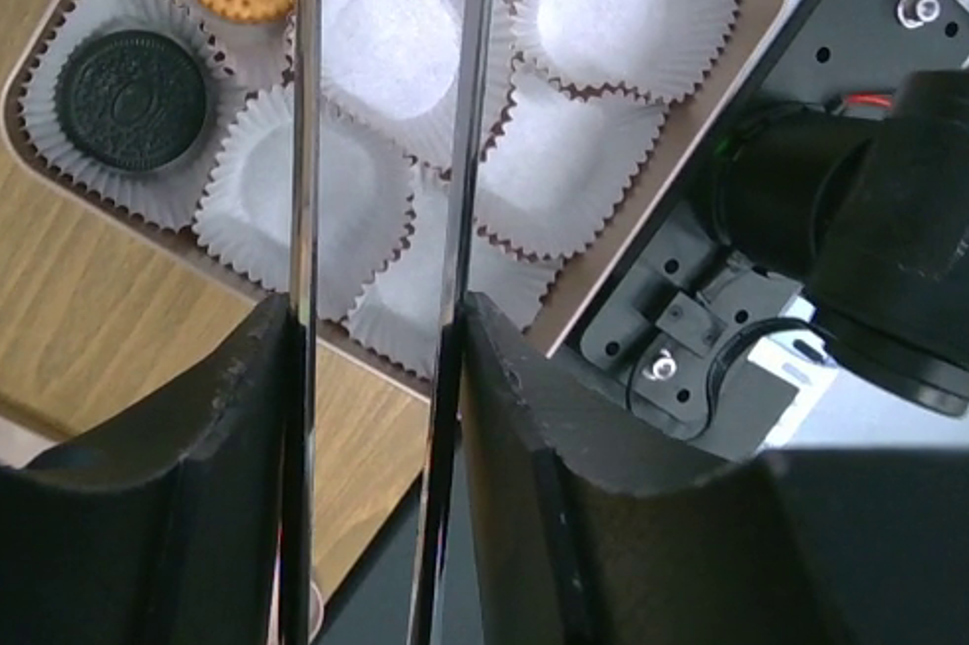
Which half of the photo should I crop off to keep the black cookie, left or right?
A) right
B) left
A

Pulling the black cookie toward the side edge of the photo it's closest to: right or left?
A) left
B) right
A

